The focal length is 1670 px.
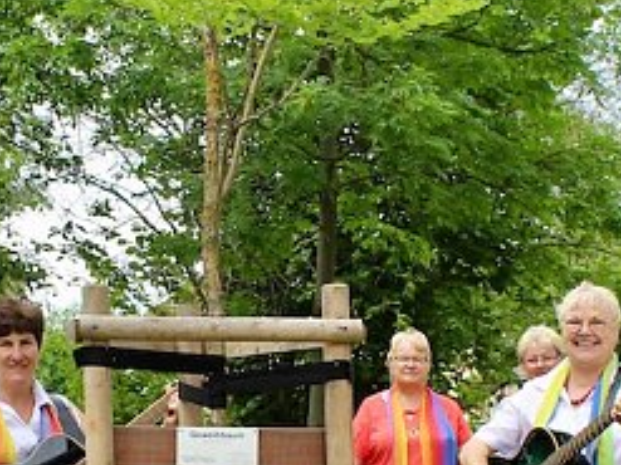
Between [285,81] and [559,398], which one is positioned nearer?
[559,398]

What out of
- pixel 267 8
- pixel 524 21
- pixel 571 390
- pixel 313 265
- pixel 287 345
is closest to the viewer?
pixel 287 345

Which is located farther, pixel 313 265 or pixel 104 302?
pixel 313 265

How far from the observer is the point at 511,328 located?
2190cm

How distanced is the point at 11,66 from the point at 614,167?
6.19 metres

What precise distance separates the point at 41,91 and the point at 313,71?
2.88 meters

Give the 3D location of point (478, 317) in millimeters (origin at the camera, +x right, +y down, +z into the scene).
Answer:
(1974, 1006, 19667)

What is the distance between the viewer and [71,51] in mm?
16154

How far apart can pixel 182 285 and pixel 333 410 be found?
14.1 m

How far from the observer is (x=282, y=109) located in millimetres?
15378

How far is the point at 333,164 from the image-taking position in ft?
55.5

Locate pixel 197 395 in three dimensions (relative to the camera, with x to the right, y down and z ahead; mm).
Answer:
(-339, 489, 4987)

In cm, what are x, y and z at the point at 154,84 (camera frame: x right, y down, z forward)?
(-153, -145, 1653)

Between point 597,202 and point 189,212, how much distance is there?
14.0 feet

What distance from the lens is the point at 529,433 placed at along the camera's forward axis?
594 centimetres

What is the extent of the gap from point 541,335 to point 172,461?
4028 mm

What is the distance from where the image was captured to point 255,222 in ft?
57.9

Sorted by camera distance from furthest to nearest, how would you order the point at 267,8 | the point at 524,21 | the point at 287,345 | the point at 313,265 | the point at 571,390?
the point at 313,265, the point at 524,21, the point at 267,8, the point at 571,390, the point at 287,345

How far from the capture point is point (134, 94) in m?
16.8

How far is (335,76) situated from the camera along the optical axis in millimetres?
15907

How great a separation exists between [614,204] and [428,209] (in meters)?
2.27

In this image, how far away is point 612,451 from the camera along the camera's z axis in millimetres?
5785
